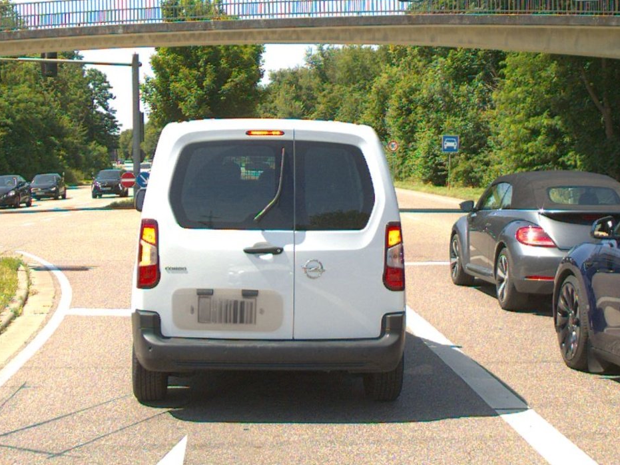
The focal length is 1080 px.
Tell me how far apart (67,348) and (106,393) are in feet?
6.43

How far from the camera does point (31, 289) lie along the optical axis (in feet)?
43.1

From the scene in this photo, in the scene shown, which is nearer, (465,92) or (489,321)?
(489,321)

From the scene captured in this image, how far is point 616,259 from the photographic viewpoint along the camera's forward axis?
7.89 meters

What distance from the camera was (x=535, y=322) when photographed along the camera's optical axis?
10855 millimetres

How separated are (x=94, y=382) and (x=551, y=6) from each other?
3582 cm

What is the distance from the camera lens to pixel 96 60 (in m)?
41.8

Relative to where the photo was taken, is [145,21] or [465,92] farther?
[465,92]

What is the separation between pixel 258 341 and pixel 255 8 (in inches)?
1227

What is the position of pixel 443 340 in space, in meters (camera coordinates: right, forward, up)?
(1.20, 9.75, -0.92)

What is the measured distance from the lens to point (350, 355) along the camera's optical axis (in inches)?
261

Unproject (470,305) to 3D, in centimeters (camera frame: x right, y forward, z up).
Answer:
(181, 1229, -78)

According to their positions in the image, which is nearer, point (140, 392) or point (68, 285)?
point (140, 392)

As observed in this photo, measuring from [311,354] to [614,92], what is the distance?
36964mm

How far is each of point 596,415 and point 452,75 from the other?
5384cm

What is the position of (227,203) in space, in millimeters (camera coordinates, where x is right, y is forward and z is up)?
(-628, 8134, 211)

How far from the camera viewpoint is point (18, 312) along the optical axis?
1096cm

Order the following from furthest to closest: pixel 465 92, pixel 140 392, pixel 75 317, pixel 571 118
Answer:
pixel 465 92 → pixel 571 118 → pixel 75 317 → pixel 140 392

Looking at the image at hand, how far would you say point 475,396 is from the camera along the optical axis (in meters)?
7.33

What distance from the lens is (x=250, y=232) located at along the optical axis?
6619mm

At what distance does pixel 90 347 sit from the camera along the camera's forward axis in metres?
9.20

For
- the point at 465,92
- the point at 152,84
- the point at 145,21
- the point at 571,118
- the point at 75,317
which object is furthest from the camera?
the point at 465,92

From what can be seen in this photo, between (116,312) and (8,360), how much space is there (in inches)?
113
